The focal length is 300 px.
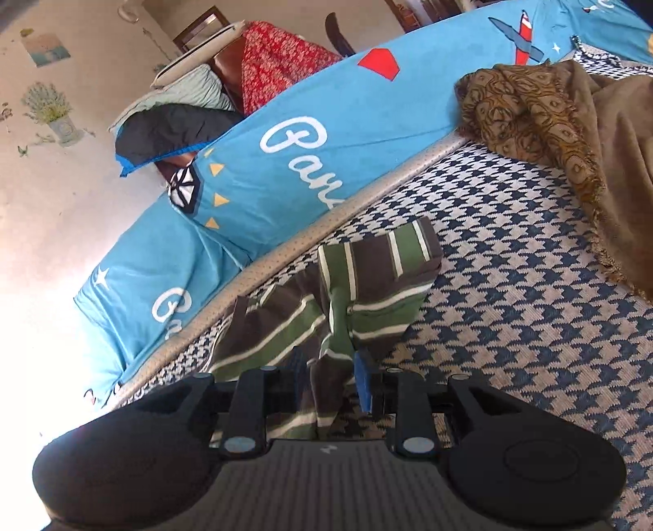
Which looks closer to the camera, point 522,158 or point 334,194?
point 522,158

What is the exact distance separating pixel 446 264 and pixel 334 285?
107mm

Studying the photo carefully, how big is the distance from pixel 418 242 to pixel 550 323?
0.146 metres

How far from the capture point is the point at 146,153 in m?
0.951

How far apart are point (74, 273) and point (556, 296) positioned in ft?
4.165

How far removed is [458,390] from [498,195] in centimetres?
26.1

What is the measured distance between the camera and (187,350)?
0.395m

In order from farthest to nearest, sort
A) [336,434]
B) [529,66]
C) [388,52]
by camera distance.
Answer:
[388,52]
[529,66]
[336,434]

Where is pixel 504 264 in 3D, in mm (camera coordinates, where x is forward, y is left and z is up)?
(221, -145, 16)

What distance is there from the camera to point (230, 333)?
323mm

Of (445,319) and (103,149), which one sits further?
(103,149)

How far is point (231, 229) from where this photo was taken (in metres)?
0.385

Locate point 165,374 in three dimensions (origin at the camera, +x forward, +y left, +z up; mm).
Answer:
(387, 239, -133)

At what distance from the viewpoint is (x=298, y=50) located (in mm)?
890

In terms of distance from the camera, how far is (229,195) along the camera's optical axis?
0.375 metres

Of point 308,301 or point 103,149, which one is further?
point 103,149

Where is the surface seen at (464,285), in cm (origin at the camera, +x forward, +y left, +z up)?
(23.3, -11.2, -0.1)

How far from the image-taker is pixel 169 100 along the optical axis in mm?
934

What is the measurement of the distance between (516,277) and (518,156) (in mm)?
160

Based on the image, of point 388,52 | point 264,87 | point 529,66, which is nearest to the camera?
point 529,66

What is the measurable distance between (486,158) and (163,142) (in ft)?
3.748

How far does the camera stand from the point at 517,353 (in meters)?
0.175

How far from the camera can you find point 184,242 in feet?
1.263
